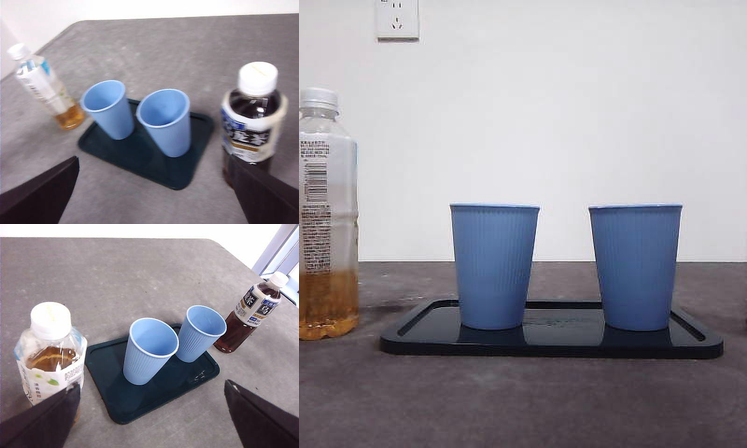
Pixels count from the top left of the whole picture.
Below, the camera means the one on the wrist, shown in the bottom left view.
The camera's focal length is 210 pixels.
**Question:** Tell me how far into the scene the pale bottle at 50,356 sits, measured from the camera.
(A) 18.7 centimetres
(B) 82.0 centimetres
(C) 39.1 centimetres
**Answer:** (A) 18.7 centimetres

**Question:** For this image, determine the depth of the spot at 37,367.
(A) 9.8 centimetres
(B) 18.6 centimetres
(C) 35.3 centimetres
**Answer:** (B) 18.6 centimetres

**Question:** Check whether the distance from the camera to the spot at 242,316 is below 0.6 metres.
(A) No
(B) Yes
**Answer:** (B) Yes

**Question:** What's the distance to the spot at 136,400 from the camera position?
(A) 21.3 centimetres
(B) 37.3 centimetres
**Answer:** (B) 37.3 centimetres

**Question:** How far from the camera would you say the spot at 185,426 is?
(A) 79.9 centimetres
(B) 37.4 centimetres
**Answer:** (B) 37.4 centimetres

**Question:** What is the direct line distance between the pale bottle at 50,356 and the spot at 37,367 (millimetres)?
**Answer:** 15 millimetres.

